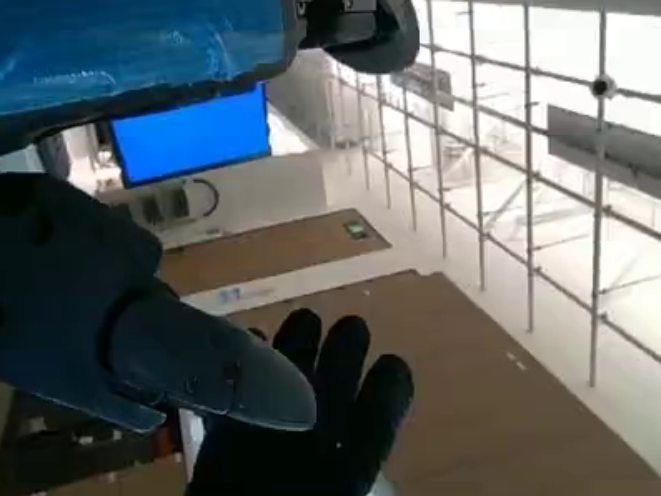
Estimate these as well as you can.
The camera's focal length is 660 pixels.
Q1. How far does point (282, 278) lie from the point of view of this shot?
A1. Somewhere near 4.33 meters.

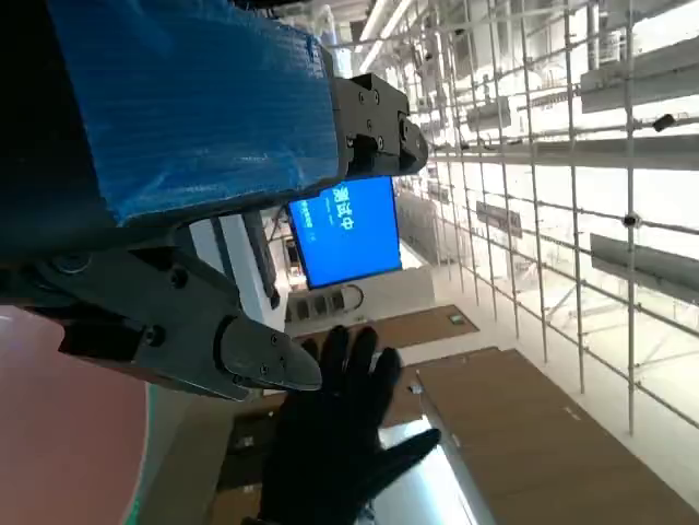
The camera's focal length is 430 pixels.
Q2. How far does point (489, 501) lie from the point of view of this shot?
A2. Somewhere near 2.29 meters.

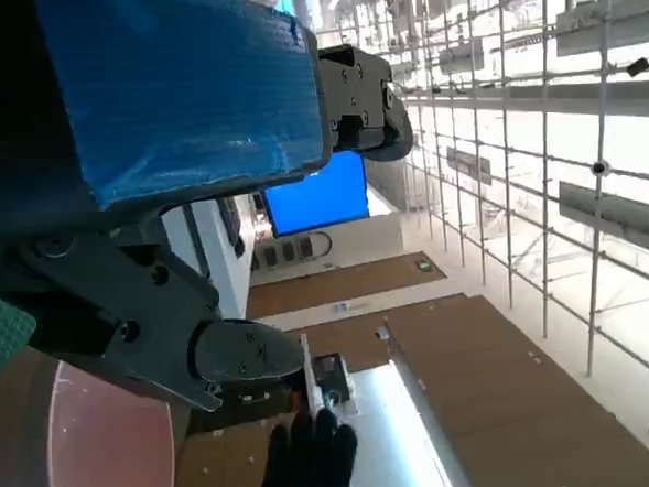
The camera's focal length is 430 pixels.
Q3. How far does point (433, 191) lie from the point of view of this shot?
A3. Somewhere near 5.35 meters.

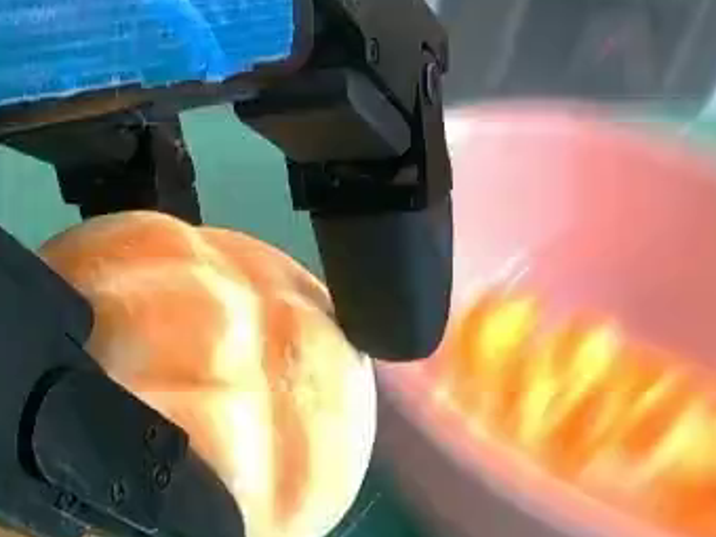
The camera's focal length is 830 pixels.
Q4. How far does point (506, 125) lie from the point of view of this shot?
A4. Somewhere near 0.33 meters.

